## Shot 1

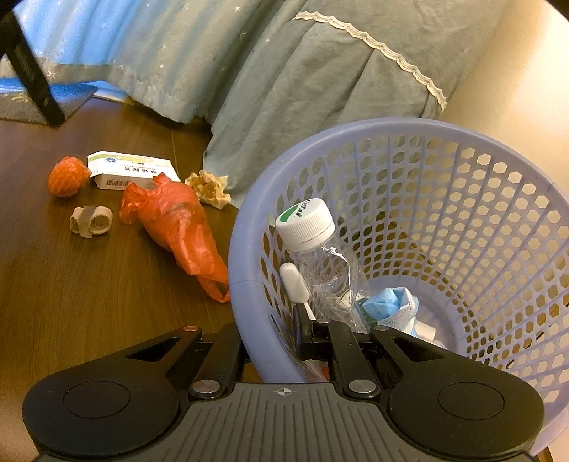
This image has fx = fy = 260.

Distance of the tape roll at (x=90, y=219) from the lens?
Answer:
215 mm.
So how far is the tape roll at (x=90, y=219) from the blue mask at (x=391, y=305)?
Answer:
277 mm.
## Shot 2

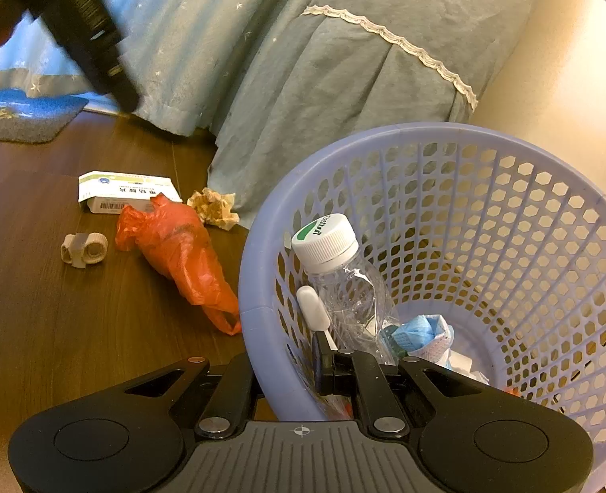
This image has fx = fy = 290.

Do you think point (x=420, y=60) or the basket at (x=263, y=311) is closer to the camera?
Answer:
The basket at (x=263, y=311).
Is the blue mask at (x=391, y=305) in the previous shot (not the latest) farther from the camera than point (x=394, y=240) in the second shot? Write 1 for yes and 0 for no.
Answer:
0
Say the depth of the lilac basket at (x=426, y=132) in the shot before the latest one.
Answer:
177 mm.
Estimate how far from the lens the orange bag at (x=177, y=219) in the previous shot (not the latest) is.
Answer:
240 mm.
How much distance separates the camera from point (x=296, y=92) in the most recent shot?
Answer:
390 mm.
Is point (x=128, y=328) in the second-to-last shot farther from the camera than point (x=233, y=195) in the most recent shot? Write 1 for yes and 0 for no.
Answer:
0
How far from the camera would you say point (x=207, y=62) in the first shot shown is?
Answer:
499 mm.
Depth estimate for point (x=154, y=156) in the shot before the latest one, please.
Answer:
435 mm.
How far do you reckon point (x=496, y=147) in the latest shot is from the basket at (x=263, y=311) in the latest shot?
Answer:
183 mm.
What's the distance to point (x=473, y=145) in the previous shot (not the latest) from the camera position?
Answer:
158 mm.
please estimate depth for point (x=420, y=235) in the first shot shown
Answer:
235 mm.
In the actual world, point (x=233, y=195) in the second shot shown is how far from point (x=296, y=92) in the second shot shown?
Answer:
178 mm.
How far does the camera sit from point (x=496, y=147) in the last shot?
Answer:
165 mm.
